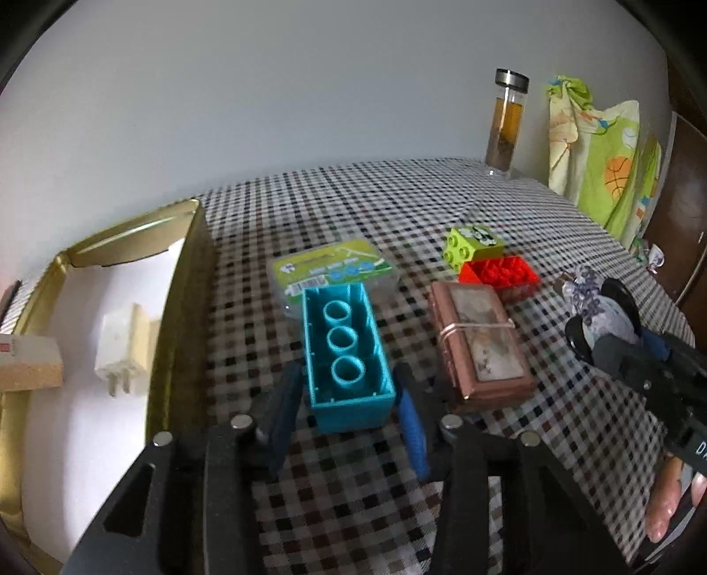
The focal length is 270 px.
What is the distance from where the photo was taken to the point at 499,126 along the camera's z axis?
348mm

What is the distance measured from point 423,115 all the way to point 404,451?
48.3 centimetres

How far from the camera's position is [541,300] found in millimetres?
186

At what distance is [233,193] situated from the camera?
0.320 metres

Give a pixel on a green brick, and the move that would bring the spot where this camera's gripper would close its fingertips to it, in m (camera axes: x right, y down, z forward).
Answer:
(473, 241), offset (0.098, -0.081, 0.056)

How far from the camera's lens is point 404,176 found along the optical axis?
0.358 metres

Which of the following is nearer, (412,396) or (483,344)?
(412,396)

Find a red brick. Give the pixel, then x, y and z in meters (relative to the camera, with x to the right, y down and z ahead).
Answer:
(499, 274), at (0.115, -0.021, 0.178)

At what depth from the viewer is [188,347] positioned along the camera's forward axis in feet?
0.405

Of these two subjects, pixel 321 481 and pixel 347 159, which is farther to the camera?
pixel 347 159

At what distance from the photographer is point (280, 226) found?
9.93 inches

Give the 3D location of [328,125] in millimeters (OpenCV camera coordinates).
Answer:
(-25, -264, 342)

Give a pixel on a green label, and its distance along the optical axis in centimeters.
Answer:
(332,270), 16.6 centimeters

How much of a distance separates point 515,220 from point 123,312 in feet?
1.343

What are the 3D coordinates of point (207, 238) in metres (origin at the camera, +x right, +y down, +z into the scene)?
(-0.115, -0.053, 0.200)

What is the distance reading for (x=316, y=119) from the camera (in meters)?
0.330

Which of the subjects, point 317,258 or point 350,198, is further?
point 350,198

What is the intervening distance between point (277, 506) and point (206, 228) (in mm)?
205

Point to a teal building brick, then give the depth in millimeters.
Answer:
(347, 356), 101 millimeters

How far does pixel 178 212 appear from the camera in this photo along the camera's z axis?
0.194 meters

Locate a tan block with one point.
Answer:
(27, 369)

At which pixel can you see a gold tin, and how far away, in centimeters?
[186,283], 13.6 centimeters

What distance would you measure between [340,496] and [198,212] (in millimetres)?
209
